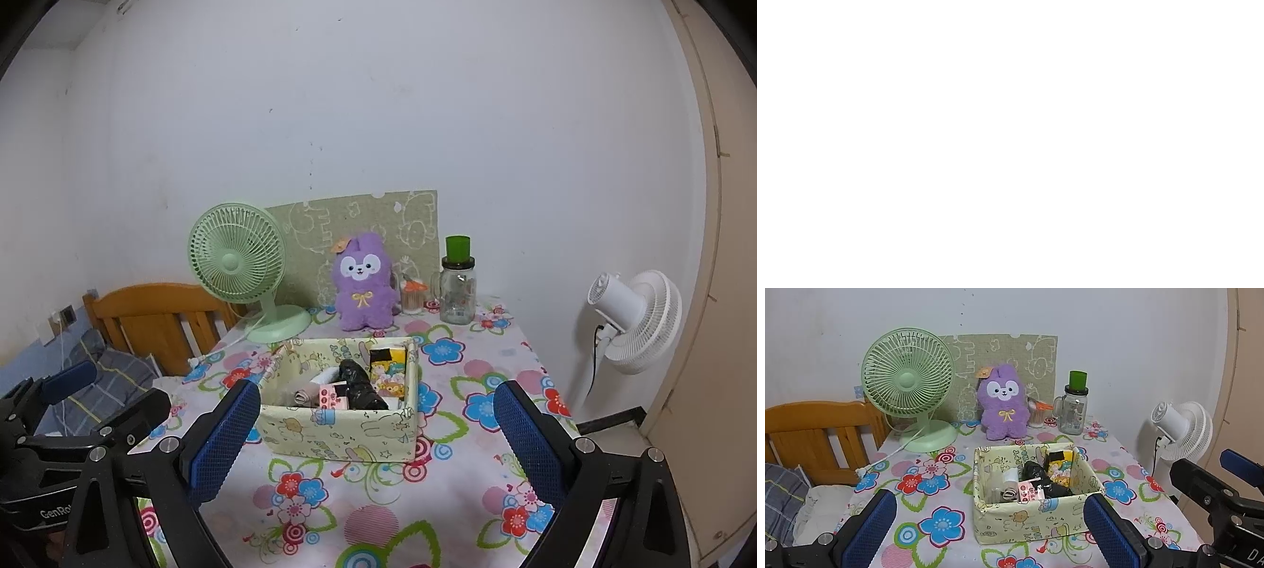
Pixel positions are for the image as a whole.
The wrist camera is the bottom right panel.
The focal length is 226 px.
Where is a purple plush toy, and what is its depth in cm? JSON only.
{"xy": [1003, 405], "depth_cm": 62.1}
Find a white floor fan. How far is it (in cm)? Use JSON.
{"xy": [1180, 431], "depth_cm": 62.4}
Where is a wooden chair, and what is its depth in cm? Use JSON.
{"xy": [810, 435], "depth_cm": 69.2}
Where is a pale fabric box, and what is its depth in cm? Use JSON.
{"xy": [1034, 521], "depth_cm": 29.7}
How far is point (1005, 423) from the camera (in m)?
0.62
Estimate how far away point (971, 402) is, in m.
0.74
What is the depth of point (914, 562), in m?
0.29
